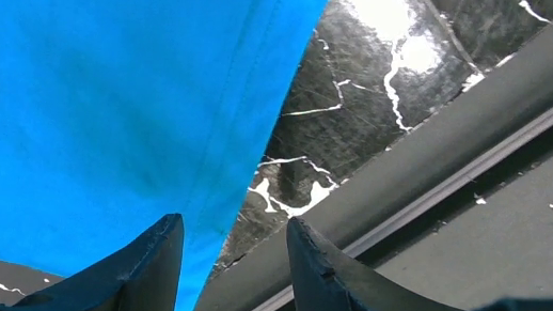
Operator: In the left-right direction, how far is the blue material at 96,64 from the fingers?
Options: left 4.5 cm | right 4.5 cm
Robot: left 4.5 cm
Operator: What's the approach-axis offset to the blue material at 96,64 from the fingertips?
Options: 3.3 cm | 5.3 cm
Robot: 3.3 cm
